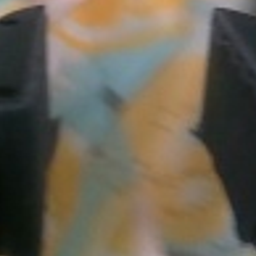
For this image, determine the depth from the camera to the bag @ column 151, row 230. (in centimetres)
21.1 centimetres or so.
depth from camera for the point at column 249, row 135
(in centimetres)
9.3 centimetres, roughly.
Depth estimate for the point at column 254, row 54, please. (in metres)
It's roughly 0.098 metres from the lens.
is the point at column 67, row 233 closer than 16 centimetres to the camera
No.
